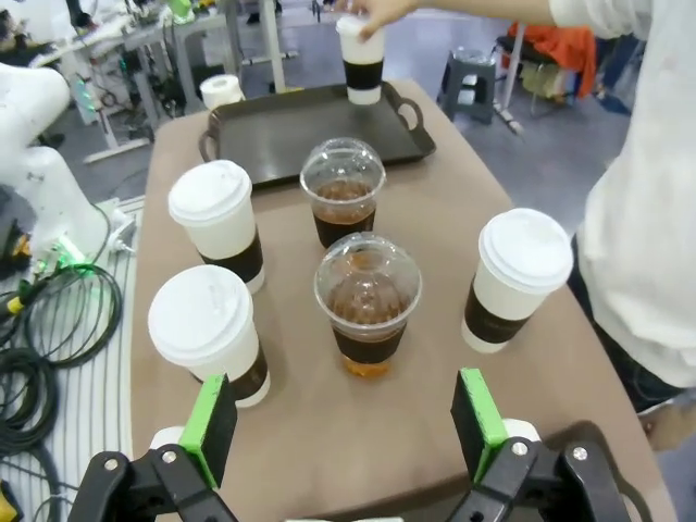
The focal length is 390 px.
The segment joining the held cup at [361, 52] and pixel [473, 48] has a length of 323.3 cm.
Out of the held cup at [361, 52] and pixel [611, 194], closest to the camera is pixel [611, 194].
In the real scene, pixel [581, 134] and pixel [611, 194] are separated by 239.7 cm, point to point.
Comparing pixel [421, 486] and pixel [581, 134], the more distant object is pixel [581, 134].
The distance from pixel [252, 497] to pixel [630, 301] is 51.6 cm.
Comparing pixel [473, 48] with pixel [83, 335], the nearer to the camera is pixel [83, 335].
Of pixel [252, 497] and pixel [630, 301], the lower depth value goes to pixel [252, 497].
